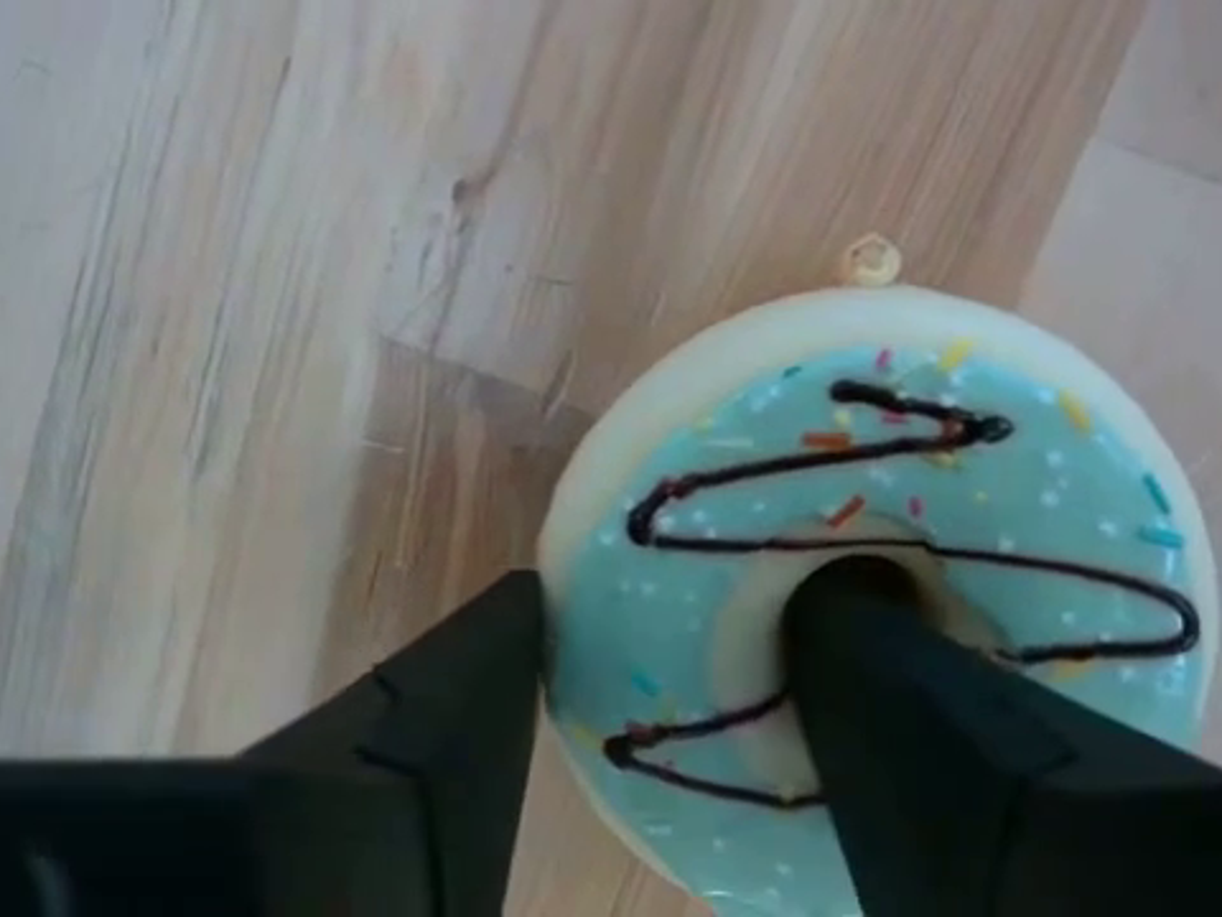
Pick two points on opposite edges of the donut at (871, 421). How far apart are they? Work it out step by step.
True size ≈ 8.0 cm
Edge pixels: (556, 735), (1154, 428)
Size in the image = √((1154 − 556)² + (735 − 428)²) = 672 px
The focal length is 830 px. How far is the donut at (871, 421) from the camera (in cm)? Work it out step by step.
Depth = focal length × true size / size in the image = 830 × 8.0 / 672 = 9.9 cm
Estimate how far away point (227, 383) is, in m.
0.127
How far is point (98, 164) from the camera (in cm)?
12.6
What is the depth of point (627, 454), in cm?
9.7
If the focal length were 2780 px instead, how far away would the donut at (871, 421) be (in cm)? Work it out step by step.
Depth = focal length × true size / size in the image = 2780 × 8.0 / 672 = 33.1 cm
